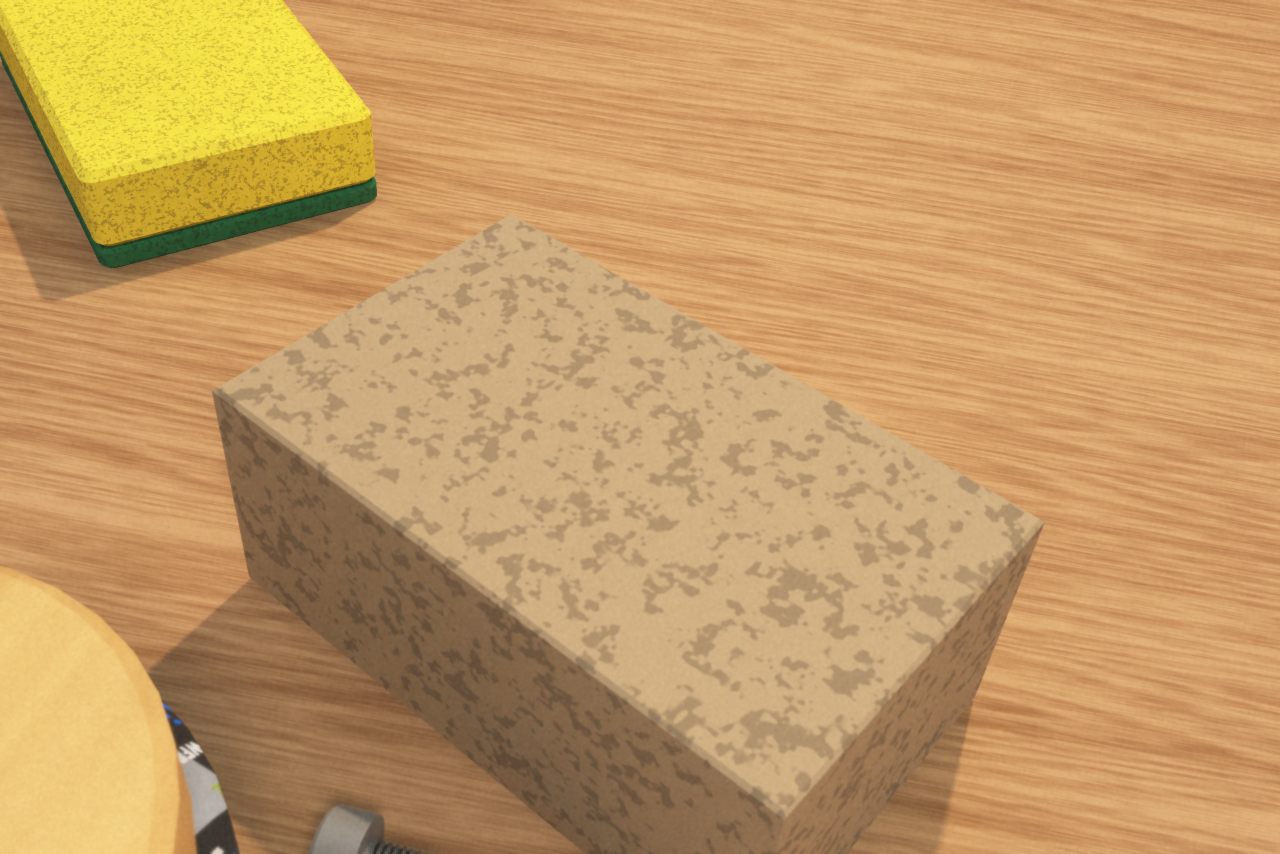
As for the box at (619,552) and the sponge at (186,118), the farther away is the sponge.
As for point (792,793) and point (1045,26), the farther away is point (1045,26).
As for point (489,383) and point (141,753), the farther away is point (489,383).
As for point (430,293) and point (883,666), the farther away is point (430,293).
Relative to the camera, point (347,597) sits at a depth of 0.249m.
